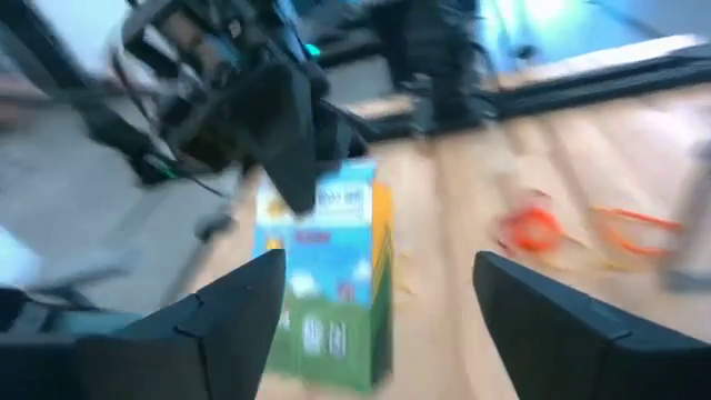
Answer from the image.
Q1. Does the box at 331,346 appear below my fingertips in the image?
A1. Yes.

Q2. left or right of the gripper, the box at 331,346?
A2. The answer is left.

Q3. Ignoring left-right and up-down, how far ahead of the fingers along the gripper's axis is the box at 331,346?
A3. 3.4 cm forward.

